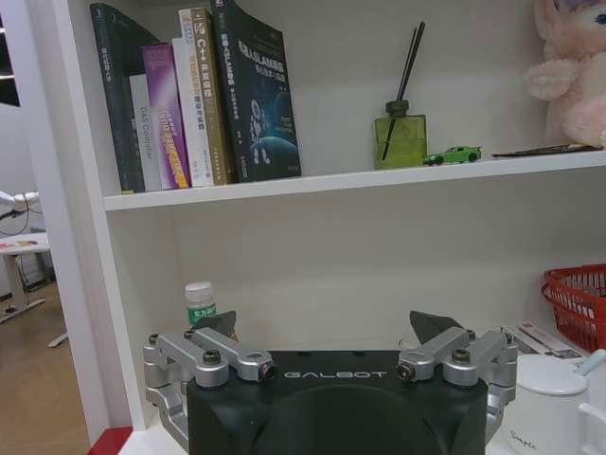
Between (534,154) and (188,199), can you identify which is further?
(534,154)

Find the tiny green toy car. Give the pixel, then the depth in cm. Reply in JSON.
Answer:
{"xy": [454, 154], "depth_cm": 52.6}

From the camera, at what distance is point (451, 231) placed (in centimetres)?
72.7

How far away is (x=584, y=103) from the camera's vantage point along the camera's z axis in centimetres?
55.2

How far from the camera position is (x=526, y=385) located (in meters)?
0.42

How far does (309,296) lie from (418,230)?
25.0 centimetres

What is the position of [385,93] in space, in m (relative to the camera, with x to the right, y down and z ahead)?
(0.149, -0.258, 0.685)

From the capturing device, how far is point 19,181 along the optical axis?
4081mm

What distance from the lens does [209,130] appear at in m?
0.51

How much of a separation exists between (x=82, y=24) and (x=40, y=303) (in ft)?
13.82

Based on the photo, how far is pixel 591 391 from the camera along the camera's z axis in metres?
0.54

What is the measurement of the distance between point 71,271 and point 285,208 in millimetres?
454

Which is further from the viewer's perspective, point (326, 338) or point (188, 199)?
point (326, 338)

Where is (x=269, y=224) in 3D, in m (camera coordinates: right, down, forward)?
(-0.069, -0.018, 0.728)

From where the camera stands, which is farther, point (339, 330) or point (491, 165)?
point (339, 330)

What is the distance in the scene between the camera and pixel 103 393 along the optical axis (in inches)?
31.33

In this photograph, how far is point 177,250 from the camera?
73.6 centimetres

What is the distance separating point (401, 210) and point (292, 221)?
0.698 feet

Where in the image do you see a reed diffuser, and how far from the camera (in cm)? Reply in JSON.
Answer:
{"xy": [400, 137], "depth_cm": 66.4}
